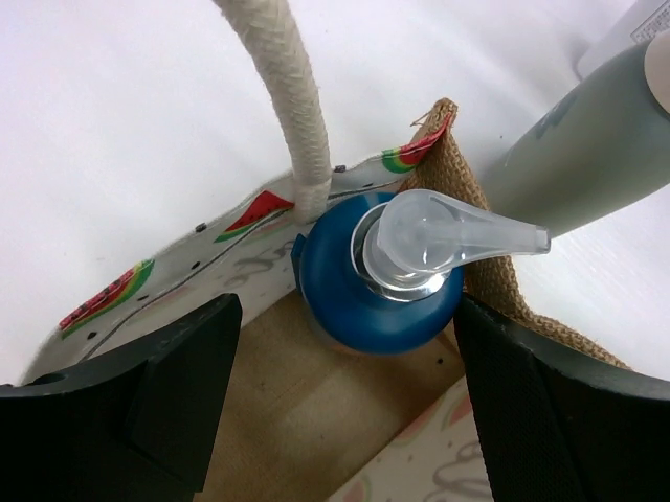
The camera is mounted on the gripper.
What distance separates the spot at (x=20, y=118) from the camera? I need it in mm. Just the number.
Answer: 274
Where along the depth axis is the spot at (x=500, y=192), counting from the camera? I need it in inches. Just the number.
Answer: 9.9
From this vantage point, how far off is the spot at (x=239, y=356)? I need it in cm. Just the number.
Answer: 24.9
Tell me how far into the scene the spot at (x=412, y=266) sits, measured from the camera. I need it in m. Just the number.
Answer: 0.091
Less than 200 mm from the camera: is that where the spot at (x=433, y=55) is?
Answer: No.
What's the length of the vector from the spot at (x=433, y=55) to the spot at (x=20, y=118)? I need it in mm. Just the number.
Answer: 301
